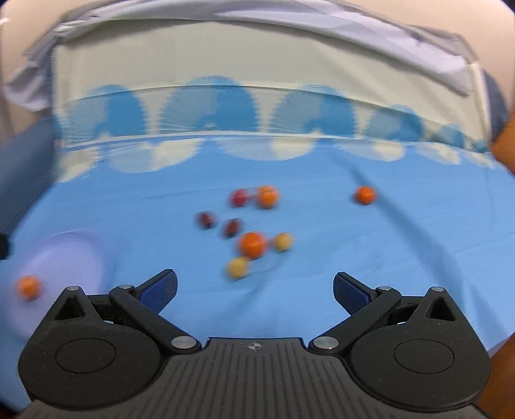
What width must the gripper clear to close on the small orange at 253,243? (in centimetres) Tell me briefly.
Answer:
About 3.5 centimetres across.
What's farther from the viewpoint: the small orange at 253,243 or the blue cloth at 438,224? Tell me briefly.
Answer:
It would be the blue cloth.
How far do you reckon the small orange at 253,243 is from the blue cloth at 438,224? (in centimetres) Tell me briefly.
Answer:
About 35.4 centimetres apart.
